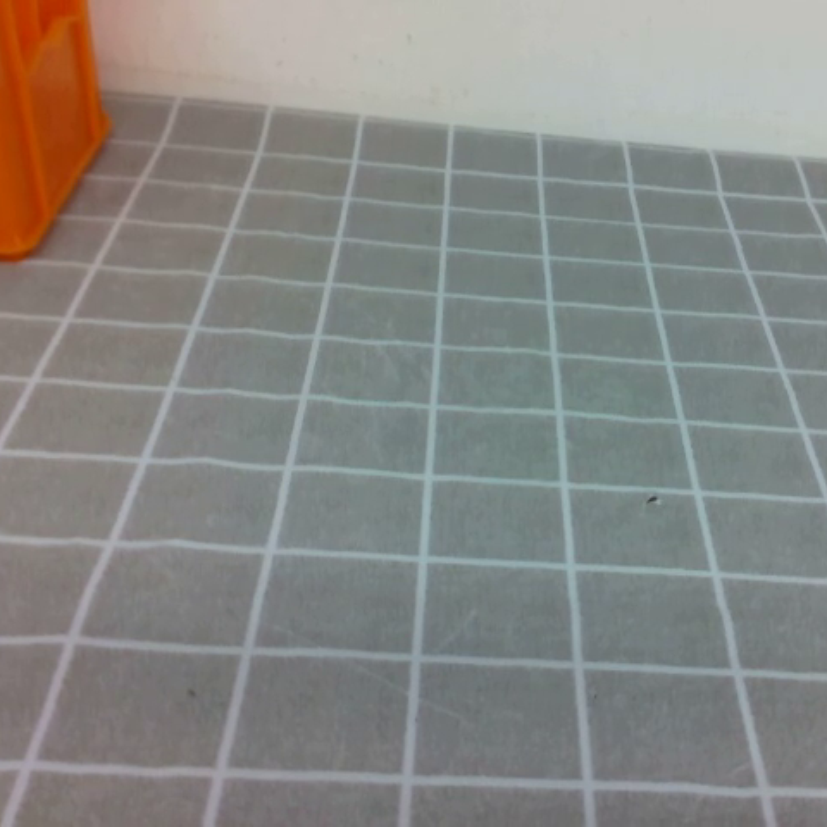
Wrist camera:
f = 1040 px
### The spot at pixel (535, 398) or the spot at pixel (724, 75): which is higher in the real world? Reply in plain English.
The spot at pixel (724, 75) is higher.

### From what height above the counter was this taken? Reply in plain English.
The camera is at 10.6 inches.

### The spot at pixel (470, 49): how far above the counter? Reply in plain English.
It's 1.6 inches up.

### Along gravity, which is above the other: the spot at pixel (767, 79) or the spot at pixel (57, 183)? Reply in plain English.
It's the spot at pixel (767, 79).

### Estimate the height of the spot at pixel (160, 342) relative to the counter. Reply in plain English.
It's 0.0 inches up.

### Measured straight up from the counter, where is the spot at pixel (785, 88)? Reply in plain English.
It's 1.5 inches up.

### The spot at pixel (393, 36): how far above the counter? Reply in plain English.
Its height is 1.7 inches.

